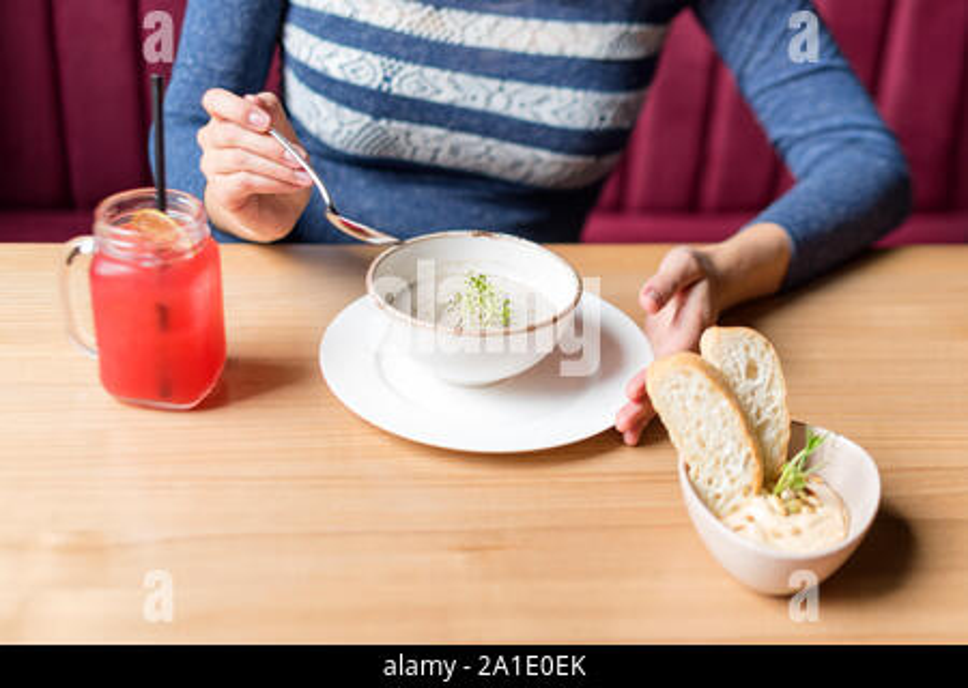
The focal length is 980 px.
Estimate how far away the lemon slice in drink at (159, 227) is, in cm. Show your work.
Opposite edges: (128, 215), (186, 240)
True size ≈ 5.1 cm
Size in the image = √((186 − 128)² + (240 − 215)²) = 63 px
Distance = focal length × true size ÷ size in the image = 980 × 5.1 ÷ 63 = 79.3 cm
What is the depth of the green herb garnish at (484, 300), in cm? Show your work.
Opposite edges: (448, 302), (511, 302)
True size ≈ 5.4 cm
Size in the image = 511 − 448 = 63 px
Distance = focal length × true size ÷ size in the image = 980 × 5.4 ÷ 63 = 84.0 cm
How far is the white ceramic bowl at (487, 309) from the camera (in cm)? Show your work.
Opposite edges: (366, 291), (583, 291)
True size ≈ 18.4 cm
Size in the image = 583 − 366 = 217 px
Distance = focal length × true size ÷ size in the image = 980 × 18.4 ÷ 217 = 83.1 cm
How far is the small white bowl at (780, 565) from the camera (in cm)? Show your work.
Opposite edges: (695, 532), (879, 472)
True size ≈ 12.9 cm
Size in the image = √((879 − 695)² + (532 − 472)²) = 194 px
Distance = focal length × true size ÷ size in the image = 980 × 12.9 ÷ 194 = 65.2 cm
